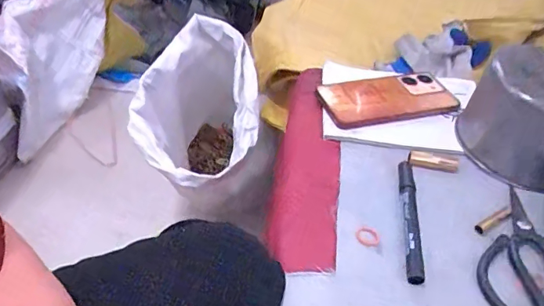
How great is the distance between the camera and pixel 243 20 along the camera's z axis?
42.03 inches

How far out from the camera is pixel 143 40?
120.0cm

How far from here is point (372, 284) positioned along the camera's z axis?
0.365m

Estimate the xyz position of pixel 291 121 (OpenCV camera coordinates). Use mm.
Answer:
(20, -34, 486)

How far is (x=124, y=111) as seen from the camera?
3.752 ft

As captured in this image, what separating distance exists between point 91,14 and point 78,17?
2.9 cm

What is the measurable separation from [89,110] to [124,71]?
0.144m

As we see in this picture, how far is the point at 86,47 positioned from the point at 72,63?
0.156 feet

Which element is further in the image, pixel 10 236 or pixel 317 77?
pixel 317 77

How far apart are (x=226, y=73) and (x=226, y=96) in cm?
7.2

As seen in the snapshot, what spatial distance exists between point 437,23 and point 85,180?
30.69 inches

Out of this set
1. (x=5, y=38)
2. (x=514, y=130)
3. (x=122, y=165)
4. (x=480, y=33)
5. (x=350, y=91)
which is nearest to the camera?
(x=514, y=130)

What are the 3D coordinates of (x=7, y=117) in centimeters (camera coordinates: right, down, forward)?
(-54.1, -7.3, 93.5)

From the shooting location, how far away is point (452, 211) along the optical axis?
1.381 ft

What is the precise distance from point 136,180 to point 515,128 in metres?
0.778

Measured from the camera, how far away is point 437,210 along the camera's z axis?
424 mm

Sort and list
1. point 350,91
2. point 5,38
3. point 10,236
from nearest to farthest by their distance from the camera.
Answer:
point 10,236 < point 350,91 < point 5,38

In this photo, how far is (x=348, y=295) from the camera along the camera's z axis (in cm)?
35.5

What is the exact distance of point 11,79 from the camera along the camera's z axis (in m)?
0.889

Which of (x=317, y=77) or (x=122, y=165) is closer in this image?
(x=317, y=77)

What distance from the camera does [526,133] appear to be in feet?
1.381

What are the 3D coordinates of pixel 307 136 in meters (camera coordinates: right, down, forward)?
(0.038, -0.018, 0.483)

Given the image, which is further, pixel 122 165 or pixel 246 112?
pixel 122 165
